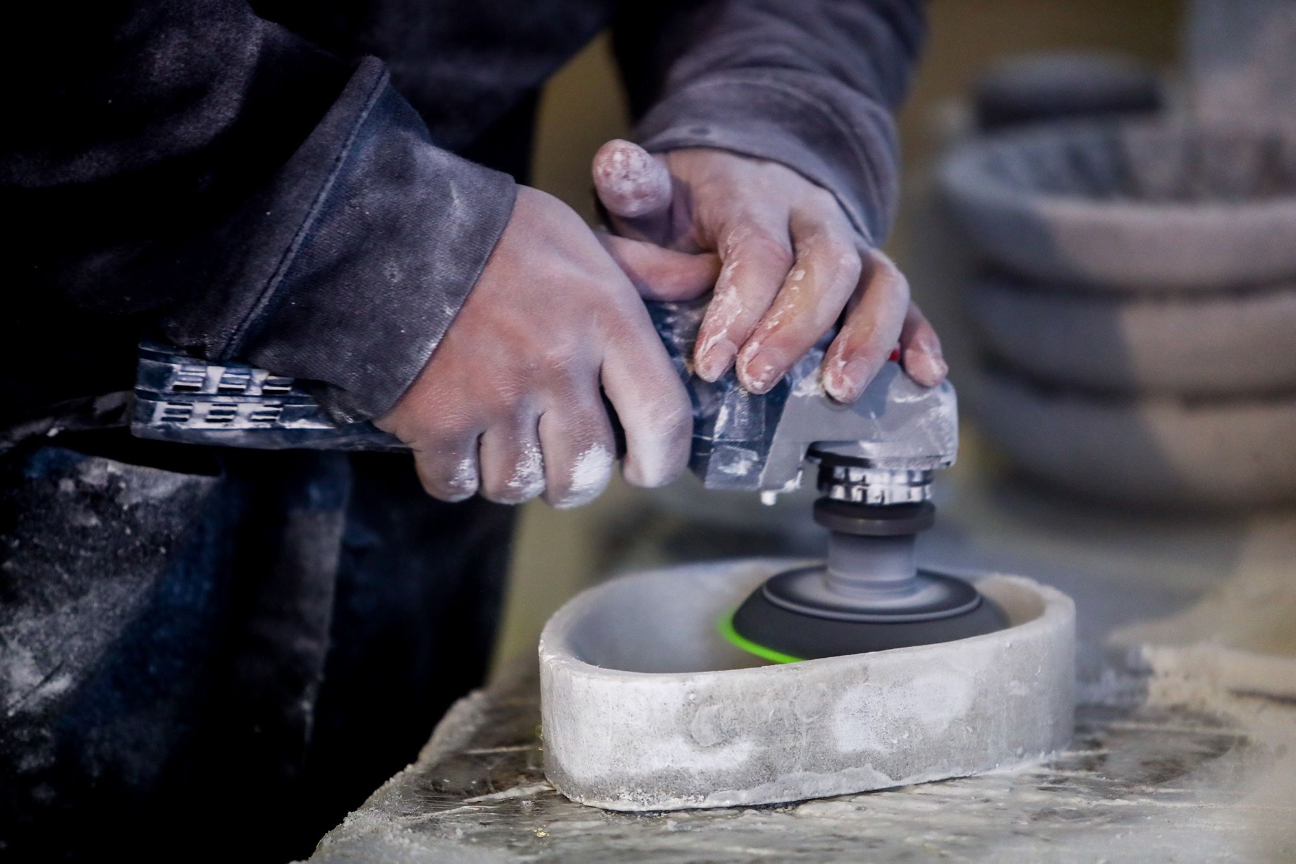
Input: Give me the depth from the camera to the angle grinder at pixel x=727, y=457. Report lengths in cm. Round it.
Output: Somewhere near 61 cm.
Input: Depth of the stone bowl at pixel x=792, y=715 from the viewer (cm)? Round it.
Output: That's 57 cm.
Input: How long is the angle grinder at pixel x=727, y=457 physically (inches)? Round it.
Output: Probably 12 in.
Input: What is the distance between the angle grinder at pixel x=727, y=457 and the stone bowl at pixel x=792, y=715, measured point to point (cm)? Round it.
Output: About 9 cm apart.
